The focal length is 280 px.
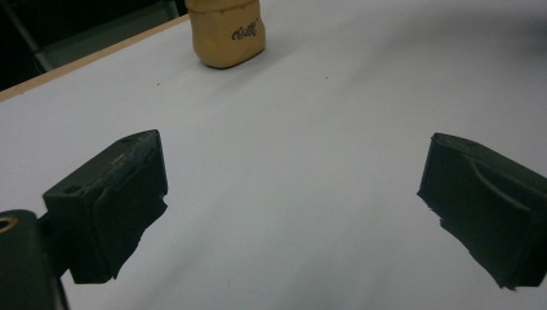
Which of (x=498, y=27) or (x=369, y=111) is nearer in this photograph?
(x=369, y=111)

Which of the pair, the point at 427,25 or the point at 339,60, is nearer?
the point at 339,60

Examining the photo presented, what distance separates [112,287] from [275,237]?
89mm

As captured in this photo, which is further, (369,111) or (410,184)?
(369,111)

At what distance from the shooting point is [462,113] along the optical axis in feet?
0.703

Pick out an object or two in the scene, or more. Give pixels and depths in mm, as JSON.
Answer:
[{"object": "tan cup", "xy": [228, 31], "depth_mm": 285}]

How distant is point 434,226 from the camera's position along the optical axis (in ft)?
0.490

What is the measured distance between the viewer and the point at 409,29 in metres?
0.335

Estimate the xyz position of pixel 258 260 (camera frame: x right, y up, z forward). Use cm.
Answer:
(-0.8, -5.5, 14.7)

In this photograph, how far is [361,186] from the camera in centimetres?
17.4

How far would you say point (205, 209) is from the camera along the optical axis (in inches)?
6.90

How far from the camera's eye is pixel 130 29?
160.3cm

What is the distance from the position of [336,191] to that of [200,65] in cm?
23.5

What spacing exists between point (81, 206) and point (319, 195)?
0.132m

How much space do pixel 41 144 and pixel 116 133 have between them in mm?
69

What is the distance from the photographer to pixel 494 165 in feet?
0.220

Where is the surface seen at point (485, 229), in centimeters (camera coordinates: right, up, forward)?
(5.2, -1.8, 6.9)

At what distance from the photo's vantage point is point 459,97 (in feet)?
0.750
